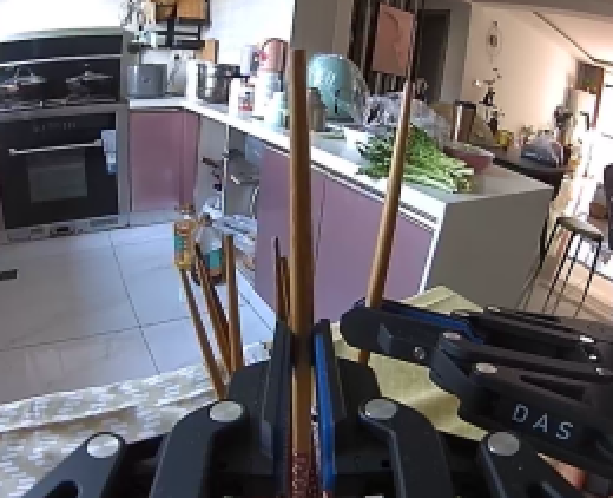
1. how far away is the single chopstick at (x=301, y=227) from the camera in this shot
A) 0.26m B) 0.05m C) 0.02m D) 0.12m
D) 0.12m
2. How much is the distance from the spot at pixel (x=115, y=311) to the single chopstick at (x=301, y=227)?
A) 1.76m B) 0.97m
A) 1.76m
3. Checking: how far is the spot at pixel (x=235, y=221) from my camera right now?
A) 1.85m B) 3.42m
A) 1.85m
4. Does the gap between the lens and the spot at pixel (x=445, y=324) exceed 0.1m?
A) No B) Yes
B) Yes
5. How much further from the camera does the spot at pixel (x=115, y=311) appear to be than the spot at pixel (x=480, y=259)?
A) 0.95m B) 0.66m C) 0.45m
B) 0.66m
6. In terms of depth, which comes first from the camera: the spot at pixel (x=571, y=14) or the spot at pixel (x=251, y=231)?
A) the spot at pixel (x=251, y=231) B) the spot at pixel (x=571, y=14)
A) the spot at pixel (x=251, y=231)
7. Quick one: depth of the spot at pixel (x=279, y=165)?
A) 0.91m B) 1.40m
B) 1.40m
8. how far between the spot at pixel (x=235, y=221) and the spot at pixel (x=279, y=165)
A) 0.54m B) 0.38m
A) 0.54m
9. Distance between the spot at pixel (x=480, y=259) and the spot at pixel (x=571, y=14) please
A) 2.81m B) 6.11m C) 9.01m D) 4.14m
D) 4.14m
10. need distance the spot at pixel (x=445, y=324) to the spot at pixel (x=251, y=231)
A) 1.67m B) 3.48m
A) 1.67m
